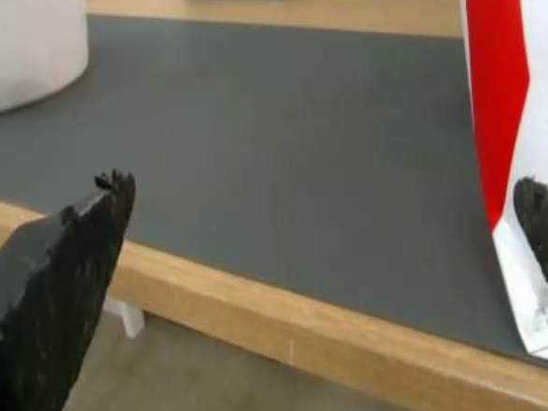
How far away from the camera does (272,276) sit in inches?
10.78

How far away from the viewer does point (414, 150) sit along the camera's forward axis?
35.8 cm

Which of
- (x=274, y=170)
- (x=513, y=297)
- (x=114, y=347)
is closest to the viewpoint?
(x=513, y=297)

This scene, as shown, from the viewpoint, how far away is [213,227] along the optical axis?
1.020 feet

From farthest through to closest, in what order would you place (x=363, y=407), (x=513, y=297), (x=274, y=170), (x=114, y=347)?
1. (x=114, y=347)
2. (x=363, y=407)
3. (x=274, y=170)
4. (x=513, y=297)

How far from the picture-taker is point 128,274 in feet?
0.97

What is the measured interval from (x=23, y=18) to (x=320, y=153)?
0.948ft

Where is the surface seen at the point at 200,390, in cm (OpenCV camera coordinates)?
(-20.1, 38.4, 126.4)

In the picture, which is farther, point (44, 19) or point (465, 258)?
point (44, 19)

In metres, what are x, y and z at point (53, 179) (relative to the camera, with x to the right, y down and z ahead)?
(-0.179, -0.016, 0.373)

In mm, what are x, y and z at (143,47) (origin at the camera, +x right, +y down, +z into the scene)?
(-173, -157, 602)

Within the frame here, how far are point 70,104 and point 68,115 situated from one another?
0.02 m

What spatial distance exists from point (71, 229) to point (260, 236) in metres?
0.20

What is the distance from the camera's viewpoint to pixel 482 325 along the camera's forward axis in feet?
0.76

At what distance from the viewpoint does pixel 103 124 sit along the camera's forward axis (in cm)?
44.1

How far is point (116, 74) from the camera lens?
0.54 metres

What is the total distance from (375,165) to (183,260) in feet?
0.51

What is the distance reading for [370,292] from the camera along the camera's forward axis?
10.07 inches

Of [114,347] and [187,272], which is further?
[114,347]

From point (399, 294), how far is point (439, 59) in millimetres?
307

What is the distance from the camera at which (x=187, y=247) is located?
299 mm

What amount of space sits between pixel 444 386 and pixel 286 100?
10.68 inches

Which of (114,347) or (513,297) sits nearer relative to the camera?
(513,297)
